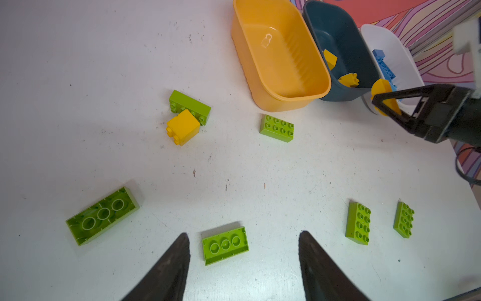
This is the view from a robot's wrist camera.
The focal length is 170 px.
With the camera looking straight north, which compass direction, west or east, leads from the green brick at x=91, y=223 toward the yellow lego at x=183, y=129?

east

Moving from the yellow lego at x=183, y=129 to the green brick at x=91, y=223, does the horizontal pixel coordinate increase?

no

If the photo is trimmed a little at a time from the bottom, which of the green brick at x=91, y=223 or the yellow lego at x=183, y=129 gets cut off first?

the green brick

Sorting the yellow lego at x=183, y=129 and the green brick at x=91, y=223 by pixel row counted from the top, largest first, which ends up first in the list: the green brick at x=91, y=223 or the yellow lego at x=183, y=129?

the green brick

